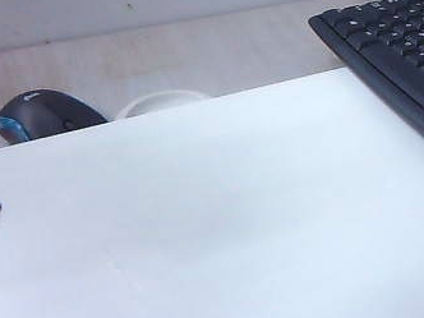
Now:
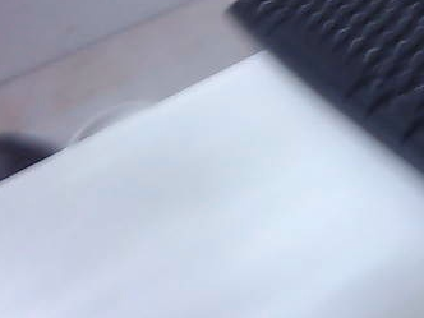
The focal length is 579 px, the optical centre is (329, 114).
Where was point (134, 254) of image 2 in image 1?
[208, 240]
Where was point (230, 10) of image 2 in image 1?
[313, 22]
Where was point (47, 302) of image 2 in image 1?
[107, 271]
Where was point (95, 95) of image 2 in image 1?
[145, 75]
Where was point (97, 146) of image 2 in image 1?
[165, 122]
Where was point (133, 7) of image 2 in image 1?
[195, 0]
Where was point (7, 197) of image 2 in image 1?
[61, 153]
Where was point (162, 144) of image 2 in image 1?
[237, 136]
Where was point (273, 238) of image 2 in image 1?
[363, 254]
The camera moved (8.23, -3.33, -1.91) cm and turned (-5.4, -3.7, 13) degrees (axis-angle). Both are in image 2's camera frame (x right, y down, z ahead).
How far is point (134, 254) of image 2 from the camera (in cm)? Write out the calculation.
In image 1: (208, 240)
Lens distortion: small
Corrected for the turn = (208, 240) rotated by (5.4, 3.7, -13) degrees = (272, 202)
Shift in x = 272 - 134 = 138 px
Pixels from centre = 272 - 329 = -57 px
Depth = (focal length * move right - pixels from centre * move ahead) / shift = (579 * 8.23 - (-57) * (-1.91)) / 138 = (4765.17 - 108.87) / 138 = 4656.3 / 138 = 33.7 cm
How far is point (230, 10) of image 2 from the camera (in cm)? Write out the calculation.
In image 1: (313, 22)
Lens distortion: small
Corrected for the turn = (313, 22) rotated by (5.4, 3.7, -13) degrees = (323, -33)
Shift in x = 323 - 230 = 93 px
Pixels from centre = 323 - 329 = -6 px
Depth = (focal length * move right - pixels from centre * move ahead) / shift = (579 * 8.23 - (-6) * (-1.91)) / 93 = (4765.17 - 11.46) / 93 = 4753.71 / 93 = 51.1 cm
